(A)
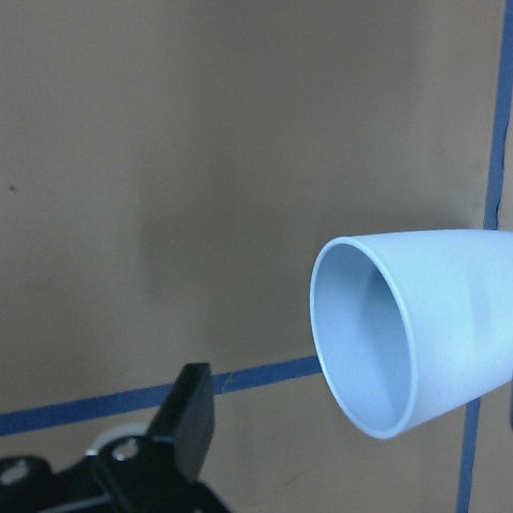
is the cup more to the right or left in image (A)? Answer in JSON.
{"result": "right"}
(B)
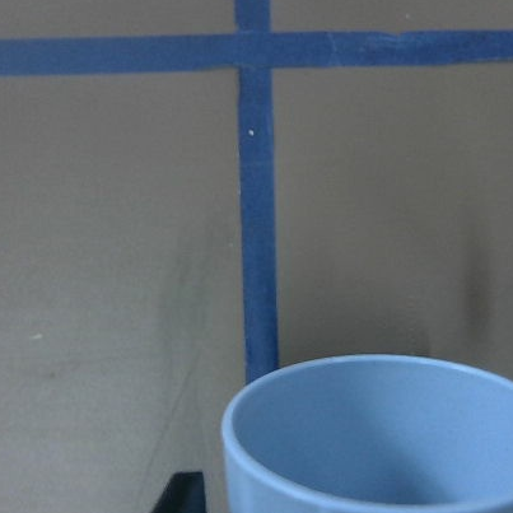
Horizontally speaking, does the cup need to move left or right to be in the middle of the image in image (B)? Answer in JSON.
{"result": "left"}
